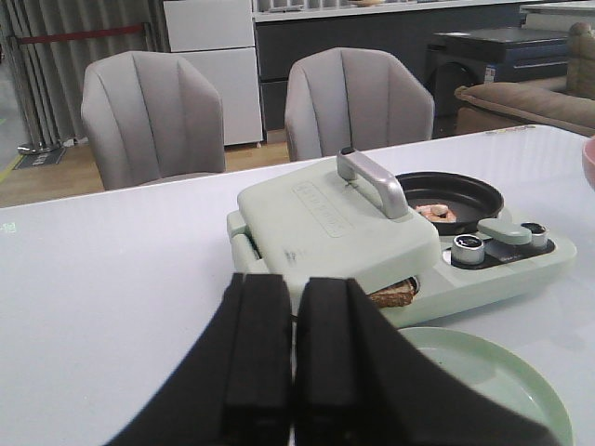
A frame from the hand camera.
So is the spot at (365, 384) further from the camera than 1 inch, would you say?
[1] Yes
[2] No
[1] Yes
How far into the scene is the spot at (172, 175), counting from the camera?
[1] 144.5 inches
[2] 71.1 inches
[2] 71.1 inches
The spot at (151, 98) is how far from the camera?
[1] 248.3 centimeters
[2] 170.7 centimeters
[2] 170.7 centimeters
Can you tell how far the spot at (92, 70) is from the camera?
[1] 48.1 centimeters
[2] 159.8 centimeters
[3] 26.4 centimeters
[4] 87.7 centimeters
[2] 159.8 centimeters
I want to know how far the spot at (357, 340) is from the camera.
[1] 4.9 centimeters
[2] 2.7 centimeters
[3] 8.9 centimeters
[3] 8.9 centimeters
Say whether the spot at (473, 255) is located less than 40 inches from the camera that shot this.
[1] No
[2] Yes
[2] Yes
